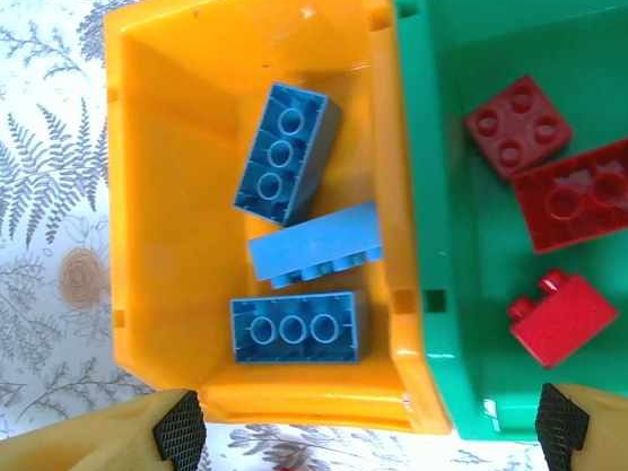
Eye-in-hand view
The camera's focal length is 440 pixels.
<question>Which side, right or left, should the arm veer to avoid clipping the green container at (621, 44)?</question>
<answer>left</answer>
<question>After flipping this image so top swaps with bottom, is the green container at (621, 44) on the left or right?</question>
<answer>right</answer>
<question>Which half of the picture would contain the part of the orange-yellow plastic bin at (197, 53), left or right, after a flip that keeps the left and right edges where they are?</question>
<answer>left</answer>
